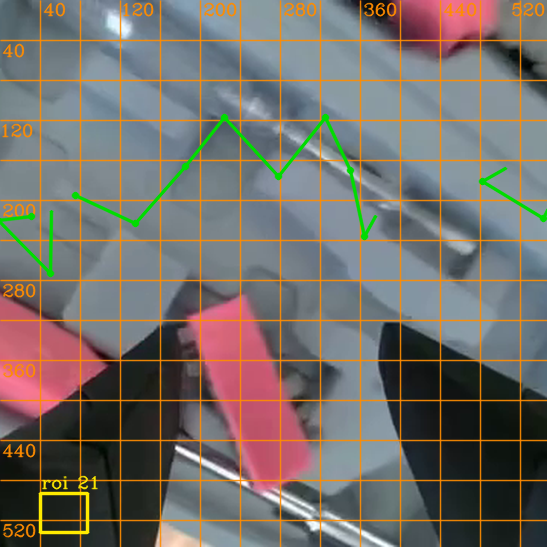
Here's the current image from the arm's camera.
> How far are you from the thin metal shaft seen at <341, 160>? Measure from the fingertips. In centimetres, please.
approx. 6.4cm
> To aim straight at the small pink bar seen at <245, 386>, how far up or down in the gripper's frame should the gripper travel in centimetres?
2.0cm down
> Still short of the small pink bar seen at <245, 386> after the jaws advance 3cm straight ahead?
no
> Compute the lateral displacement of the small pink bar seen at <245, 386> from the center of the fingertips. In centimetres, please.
0.9cm to the left
